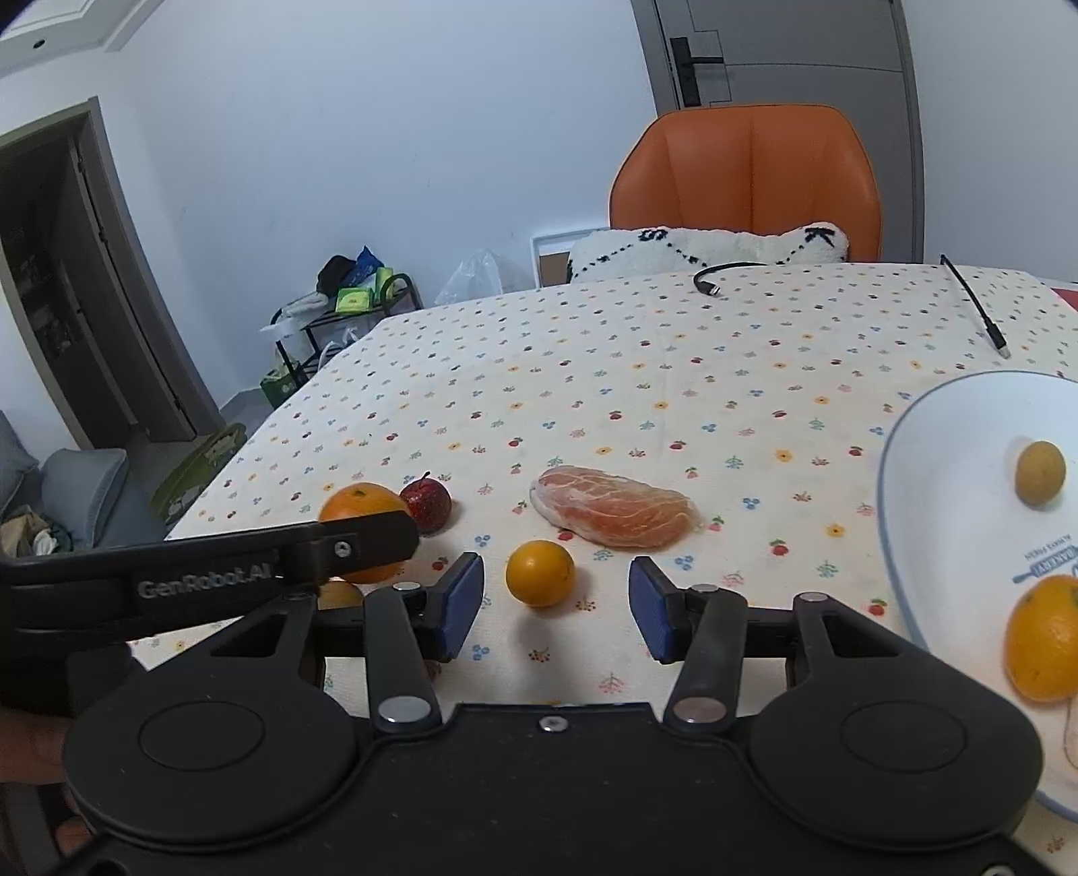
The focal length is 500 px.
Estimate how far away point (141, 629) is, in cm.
7.3
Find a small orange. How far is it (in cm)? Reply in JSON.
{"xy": [361, 500], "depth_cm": 18.3}
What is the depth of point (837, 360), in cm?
26.8
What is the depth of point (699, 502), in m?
0.206
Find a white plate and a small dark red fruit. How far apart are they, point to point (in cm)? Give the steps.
White plate: pixel (963, 548), depth ≈ 13.9 cm
Small dark red fruit: pixel (428, 500), depth ≈ 22.4 cm
Gap across the image ≈ 21.1 cm
Depth gap = 22.4 - 13.9 = 8.5 cm
Distance = √(gap across the image² + depth gap²) = √(21.1² + 8.5²) = 22.7 cm
